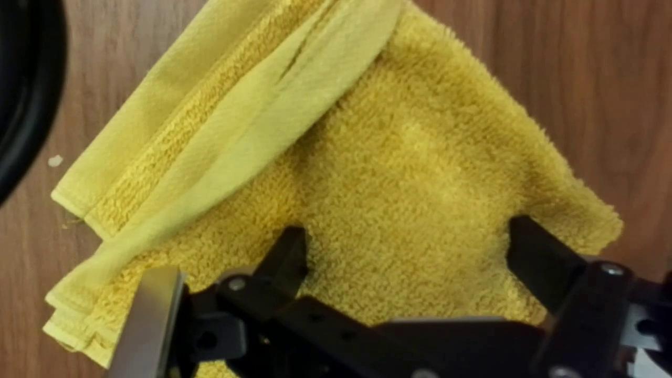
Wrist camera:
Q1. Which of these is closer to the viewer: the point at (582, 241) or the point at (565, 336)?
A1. It's the point at (565, 336).

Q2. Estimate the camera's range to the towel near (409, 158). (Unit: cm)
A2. Maybe 14.8cm.

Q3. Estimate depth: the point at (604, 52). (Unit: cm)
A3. It's 15.9cm away.

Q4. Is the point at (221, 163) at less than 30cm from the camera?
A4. Yep

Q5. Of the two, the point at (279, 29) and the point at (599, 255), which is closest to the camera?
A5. Pretty sure it's the point at (279, 29).

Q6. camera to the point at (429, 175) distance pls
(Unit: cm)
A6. 15.0cm, roughly.

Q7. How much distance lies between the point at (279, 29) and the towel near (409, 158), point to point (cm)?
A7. Around 6.7cm.

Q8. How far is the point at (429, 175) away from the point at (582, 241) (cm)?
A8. Estimated: 7.1cm.

